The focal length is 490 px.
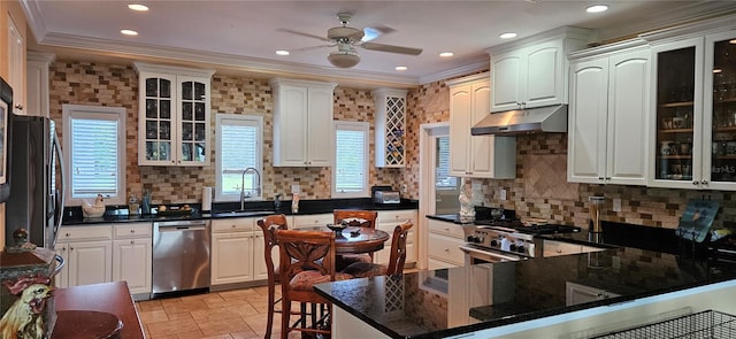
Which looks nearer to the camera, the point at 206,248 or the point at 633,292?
the point at 633,292

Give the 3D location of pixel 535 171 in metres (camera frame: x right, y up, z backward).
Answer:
(1.71, -0.02, -5.00)

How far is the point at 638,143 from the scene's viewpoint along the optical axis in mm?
3670

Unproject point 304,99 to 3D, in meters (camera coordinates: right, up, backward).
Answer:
(-0.80, 0.88, -6.12)

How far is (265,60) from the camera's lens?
219 inches

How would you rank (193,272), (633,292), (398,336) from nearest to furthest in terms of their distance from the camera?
(398,336) → (633,292) → (193,272)

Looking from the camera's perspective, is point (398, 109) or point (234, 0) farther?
point (398, 109)

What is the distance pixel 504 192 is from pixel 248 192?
309 centimetres

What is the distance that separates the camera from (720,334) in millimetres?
2090

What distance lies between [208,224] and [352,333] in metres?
3.94

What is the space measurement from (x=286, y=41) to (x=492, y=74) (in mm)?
2054

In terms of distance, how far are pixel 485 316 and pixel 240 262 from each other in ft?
14.3

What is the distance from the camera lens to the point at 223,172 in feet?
19.7

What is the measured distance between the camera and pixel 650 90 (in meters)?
3.57

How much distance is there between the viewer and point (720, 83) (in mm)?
3174

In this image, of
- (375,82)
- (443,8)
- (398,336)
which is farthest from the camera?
(375,82)

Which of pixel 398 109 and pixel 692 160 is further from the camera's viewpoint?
pixel 398 109

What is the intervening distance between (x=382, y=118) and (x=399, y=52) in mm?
2928

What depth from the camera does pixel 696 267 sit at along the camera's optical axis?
2559mm

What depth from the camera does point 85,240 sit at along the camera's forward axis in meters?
4.79

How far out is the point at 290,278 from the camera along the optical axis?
11.3 ft

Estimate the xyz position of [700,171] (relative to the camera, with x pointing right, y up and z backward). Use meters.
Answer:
(2.22, -0.02, -3.26)

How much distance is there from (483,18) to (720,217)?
7.47ft
